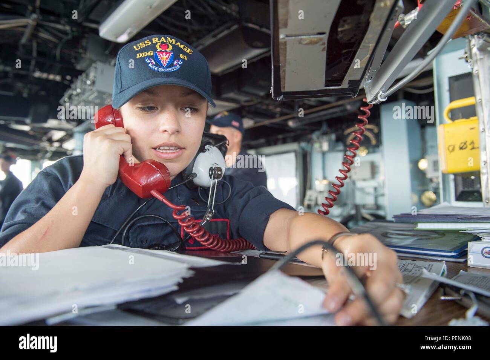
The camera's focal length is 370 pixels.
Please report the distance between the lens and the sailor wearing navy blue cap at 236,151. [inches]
87.3

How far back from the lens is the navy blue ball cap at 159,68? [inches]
27.8

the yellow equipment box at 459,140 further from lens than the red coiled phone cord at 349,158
Yep.

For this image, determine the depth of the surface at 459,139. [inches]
44.7

